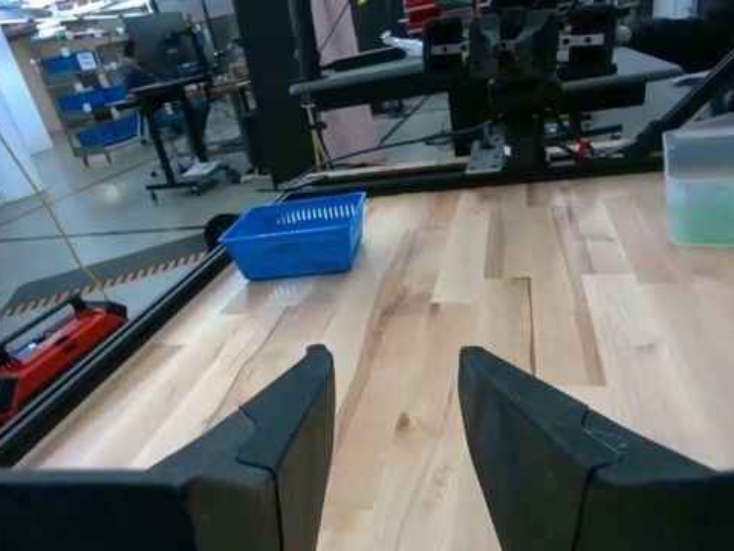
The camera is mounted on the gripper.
Of the spot at pixel (635, 513) and the spot at pixel (86, 248), nearest the camera position is the spot at pixel (635, 513).
Looking at the spot at pixel (181, 219) and the spot at pixel (360, 424), the one further back is the spot at pixel (181, 219).
The nearer to the camera, of the spot at pixel (673, 358) and the spot at pixel (480, 374), is the spot at pixel (480, 374).
The camera sees the spot at pixel (288, 150) at a depth of 355.8 centimeters.
The direct distance between the spot at pixel (480, 374) and the spot at pixel (673, 358) works out to 30.8 centimeters.
